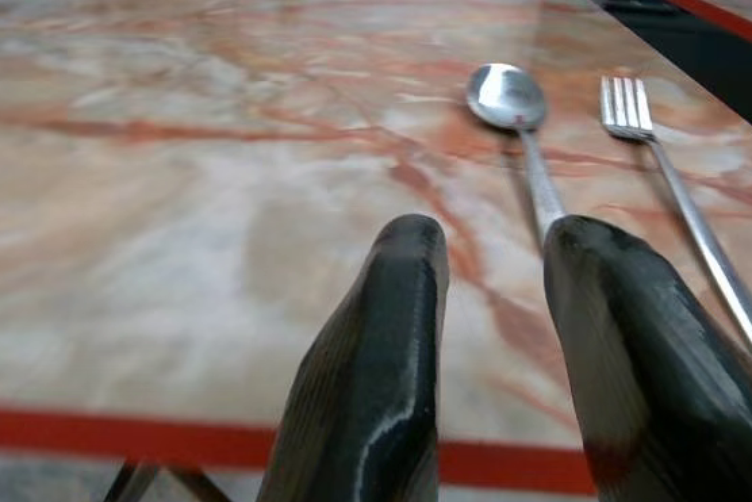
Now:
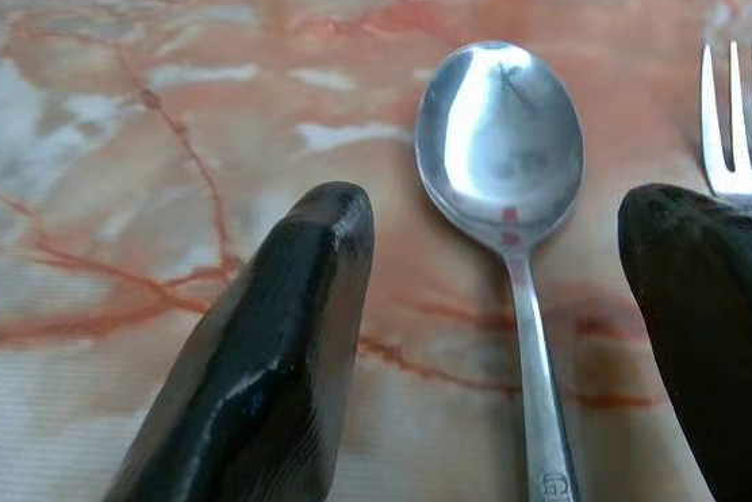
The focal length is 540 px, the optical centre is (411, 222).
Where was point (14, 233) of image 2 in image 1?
[252, 110]
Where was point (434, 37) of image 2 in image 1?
[464, 74]
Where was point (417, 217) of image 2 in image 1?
[465, 122]
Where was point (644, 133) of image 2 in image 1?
[573, 112]
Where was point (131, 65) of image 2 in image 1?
[293, 65]
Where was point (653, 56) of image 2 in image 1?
[580, 92]
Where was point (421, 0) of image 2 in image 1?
[455, 62]
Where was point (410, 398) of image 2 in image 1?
[469, 164]
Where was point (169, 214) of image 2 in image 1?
[337, 112]
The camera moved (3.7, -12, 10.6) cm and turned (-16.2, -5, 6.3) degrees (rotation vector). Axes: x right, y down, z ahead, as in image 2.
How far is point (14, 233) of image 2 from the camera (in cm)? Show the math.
Same point in image 1: (252, 110)
Lens distortion: small
Without the rotation = (252, 110) rotated by (16.2, 5, -6.3) degrees = (268, -41)
Parallax in y = -41 − 233 = -274 px
Pixels from centre = -41 − 222 = -263 px
Depth = (focal length × move down − pixels from centre × move ahead) ÷ parallax = (540 × (-12) − (-263) × 10.6) ÷ (-274) = (-6480 − (-2787.8)) ÷ (-274) = -3692.2 ÷ (-274) = 13.5 cm
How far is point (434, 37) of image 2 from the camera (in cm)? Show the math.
Same point in image 1: (464, 74)
Lens distortion: small
Without the rotation = (464, 74) rotated by (16.2, 5, -6.3) degrees = (494, -121)
Parallax in y = -121 − 37 = -158 px
Pixels from centre = -121 − 222 = -343 px
Depth = (focal length × move down − pixels from centre × move ahead) ÷ parallax = (540 × (-12) − (-343) × 10.6) ÷ (-158) = (-6480 − (-3635.8)) ÷ (-158) = -2844.2 ÷ (-158) = 18.0 cm
